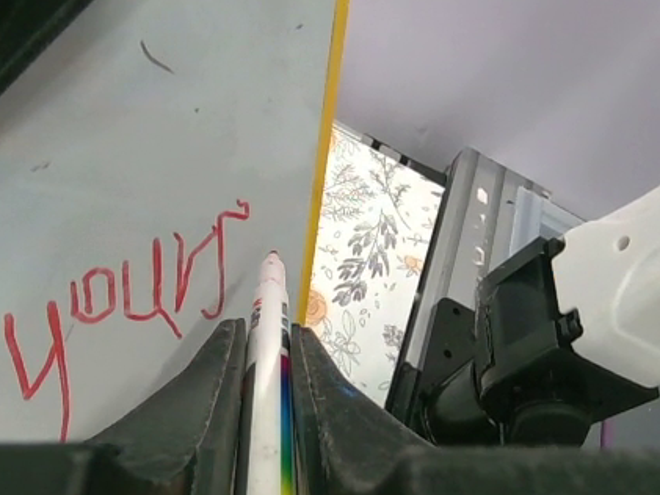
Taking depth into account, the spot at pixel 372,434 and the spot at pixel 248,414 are 3.4 centimetres apart.
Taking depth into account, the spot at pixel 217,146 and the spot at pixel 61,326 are 6.5 centimetres apart.
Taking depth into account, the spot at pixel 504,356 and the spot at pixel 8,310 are 23.1 centimetres apart.
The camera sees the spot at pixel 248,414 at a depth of 10.8 centimetres.
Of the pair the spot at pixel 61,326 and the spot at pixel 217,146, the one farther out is the spot at pixel 217,146.
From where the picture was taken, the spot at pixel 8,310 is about 13.1 centimetres away.
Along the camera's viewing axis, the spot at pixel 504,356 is 29.9 centimetres out.
